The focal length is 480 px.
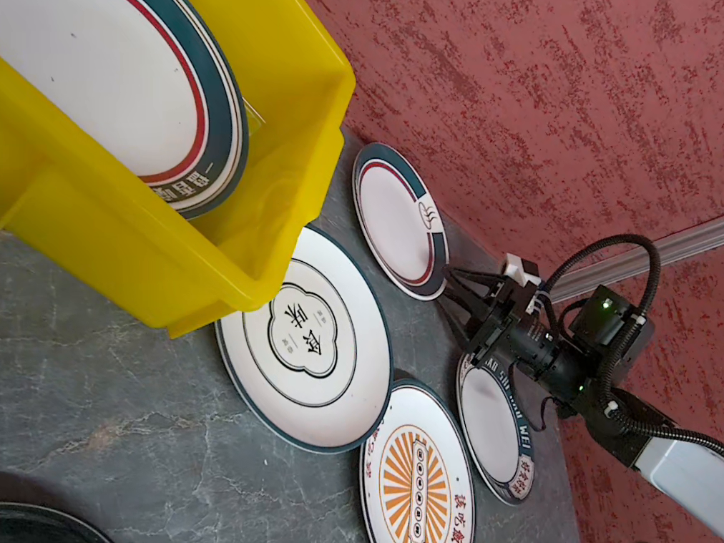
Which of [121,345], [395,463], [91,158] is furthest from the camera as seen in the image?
[395,463]

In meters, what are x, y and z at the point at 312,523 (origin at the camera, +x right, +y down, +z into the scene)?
(-0.035, 0.172, 0.345)

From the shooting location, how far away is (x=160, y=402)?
0.291m

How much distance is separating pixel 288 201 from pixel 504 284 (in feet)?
1.071

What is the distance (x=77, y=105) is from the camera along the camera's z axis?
0.298m

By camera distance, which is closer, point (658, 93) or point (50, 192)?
point (50, 192)

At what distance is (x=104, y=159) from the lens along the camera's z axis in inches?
8.12

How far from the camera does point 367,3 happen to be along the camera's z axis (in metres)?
0.478

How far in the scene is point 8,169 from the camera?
0.733 ft

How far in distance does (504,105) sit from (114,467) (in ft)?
1.710

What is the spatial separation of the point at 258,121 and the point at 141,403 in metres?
0.248

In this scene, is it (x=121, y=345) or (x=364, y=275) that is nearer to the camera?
(x=121, y=345)

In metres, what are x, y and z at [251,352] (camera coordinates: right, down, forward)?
(-0.078, 0.055, 0.346)

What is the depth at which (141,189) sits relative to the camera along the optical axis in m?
0.214

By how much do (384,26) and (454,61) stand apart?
0.281 ft

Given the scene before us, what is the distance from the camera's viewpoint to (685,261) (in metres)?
0.818

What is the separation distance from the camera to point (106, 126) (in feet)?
1.005

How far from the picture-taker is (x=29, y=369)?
0.248m

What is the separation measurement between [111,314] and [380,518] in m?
0.253

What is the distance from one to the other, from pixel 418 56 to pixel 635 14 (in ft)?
0.718

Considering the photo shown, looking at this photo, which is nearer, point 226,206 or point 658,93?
point 226,206

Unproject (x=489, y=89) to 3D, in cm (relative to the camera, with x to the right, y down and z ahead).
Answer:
(14.8, -19.4, 55.9)

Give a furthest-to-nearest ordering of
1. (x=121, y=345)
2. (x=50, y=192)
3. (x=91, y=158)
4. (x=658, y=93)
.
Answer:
(x=658, y=93) → (x=121, y=345) → (x=50, y=192) → (x=91, y=158)
